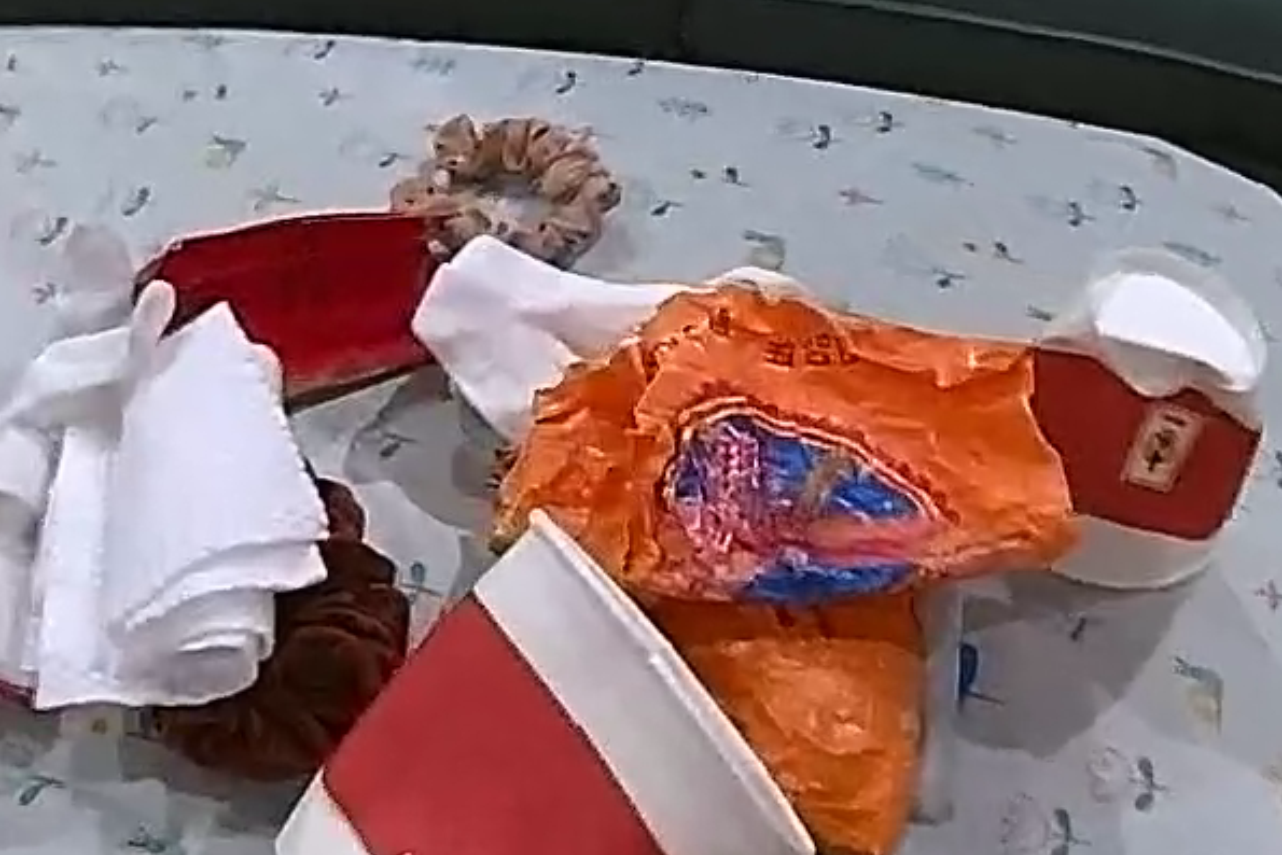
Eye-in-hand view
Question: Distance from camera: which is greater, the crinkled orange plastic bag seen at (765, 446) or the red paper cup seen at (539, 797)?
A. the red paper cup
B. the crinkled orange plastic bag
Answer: B

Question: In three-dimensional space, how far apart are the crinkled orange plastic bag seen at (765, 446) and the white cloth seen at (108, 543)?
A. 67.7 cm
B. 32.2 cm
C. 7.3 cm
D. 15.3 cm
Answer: D

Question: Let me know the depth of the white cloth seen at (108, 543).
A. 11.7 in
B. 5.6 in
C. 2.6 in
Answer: A

